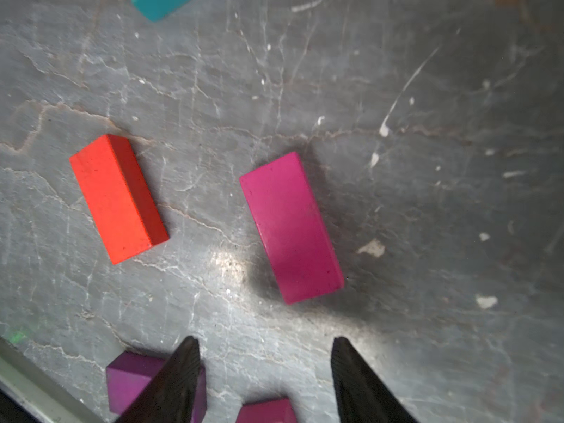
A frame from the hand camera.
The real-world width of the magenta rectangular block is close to 29 millimetres.
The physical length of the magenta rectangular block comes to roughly 60 millimetres.
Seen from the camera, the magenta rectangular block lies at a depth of 107 millimetres.
